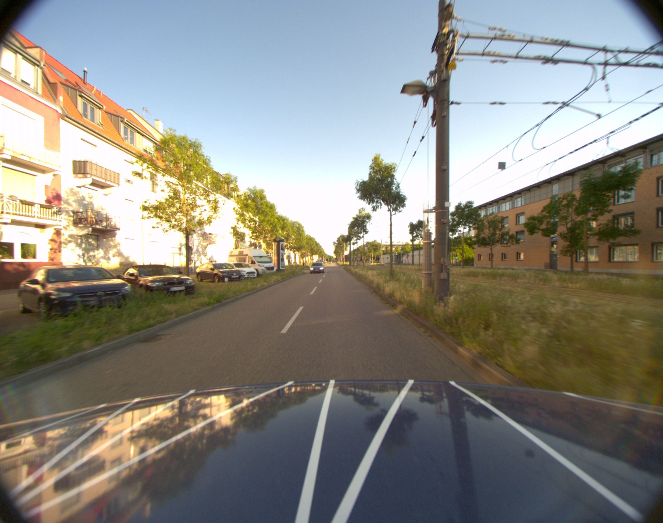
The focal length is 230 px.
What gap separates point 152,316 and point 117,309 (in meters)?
0.81

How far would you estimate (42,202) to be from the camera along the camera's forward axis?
541 inches

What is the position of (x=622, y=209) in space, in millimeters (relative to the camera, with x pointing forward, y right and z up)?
(26491, 32968, 6257)

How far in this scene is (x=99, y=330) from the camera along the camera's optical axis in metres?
4.49

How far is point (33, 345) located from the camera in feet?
13.5

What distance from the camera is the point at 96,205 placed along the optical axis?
17.1 m

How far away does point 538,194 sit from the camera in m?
37.7

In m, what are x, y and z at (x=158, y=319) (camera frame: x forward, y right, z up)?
(6.20, -4.64, -1.46)

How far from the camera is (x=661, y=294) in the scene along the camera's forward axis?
863 cm

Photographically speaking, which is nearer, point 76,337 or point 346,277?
point 76,337

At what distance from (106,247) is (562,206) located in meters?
45.4

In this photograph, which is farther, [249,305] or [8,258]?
[8,258]

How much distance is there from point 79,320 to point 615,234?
126 feet

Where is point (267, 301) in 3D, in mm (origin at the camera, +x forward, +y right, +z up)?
(10057, -2821, -1626)

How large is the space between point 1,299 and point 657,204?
5006cm

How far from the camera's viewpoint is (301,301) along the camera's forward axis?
32.1 feet

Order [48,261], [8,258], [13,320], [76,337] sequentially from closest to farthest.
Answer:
[76,337]
[13,320]
[8,258]
[48,261]

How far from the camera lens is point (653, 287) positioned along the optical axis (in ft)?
30.5

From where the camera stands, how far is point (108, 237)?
17.4 metres

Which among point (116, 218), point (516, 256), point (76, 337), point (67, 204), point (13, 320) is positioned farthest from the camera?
point (516, 256)

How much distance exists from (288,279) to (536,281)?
1771 centimetres

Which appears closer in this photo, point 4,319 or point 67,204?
point 4,319

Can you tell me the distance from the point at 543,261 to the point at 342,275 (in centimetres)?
3363
